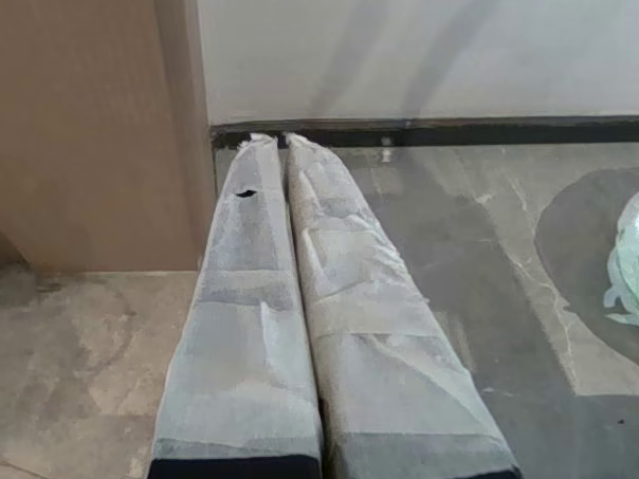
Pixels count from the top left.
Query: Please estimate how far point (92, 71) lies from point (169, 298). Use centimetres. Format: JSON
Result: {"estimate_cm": 38.3}
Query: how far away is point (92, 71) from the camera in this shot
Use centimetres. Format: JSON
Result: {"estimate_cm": 37.8}
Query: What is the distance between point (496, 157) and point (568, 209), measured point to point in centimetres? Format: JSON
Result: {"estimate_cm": 9.8}
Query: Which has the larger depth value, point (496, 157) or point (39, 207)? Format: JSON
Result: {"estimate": "point (496, 157)"}
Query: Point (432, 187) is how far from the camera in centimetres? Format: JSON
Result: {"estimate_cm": 81.4}
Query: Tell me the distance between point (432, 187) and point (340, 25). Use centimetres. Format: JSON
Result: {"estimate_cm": 26.0}
